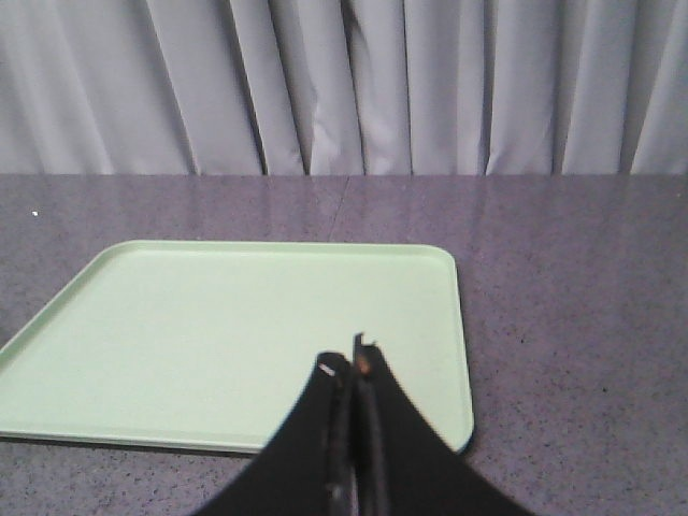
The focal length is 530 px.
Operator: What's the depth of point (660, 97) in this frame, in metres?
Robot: 0.660 metres
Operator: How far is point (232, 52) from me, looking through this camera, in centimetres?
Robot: 71.6 centimetres
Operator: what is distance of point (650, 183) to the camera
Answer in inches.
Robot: 27.1 inches
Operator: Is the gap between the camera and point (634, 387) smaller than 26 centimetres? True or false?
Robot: False
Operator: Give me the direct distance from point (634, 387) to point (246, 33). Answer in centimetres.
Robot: 58.6 centimetres
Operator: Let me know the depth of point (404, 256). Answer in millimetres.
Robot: 551 millimetres
